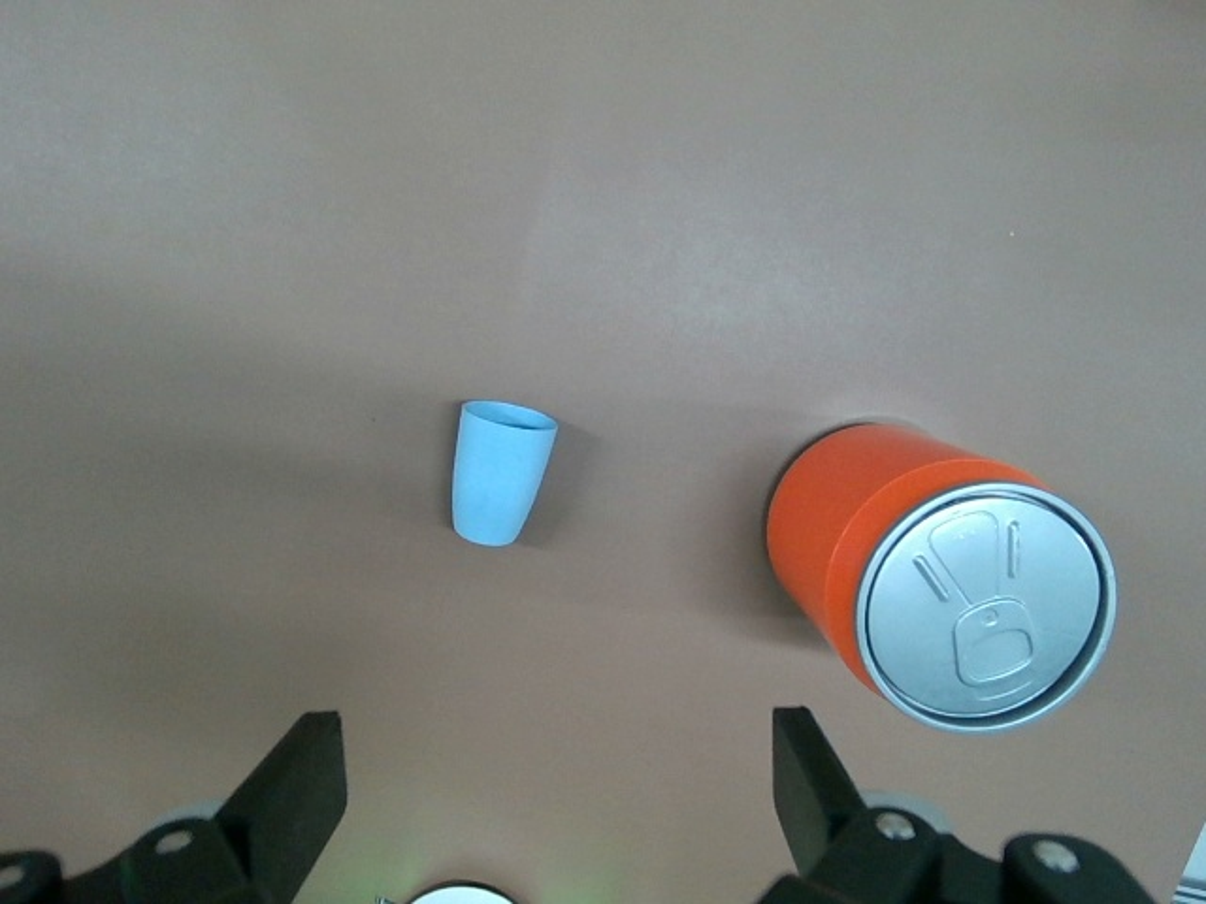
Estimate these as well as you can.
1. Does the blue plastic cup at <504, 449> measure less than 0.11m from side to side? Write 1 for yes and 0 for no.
1
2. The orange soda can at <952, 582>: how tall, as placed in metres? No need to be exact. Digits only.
0.21
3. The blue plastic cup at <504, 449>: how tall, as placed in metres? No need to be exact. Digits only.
0.07
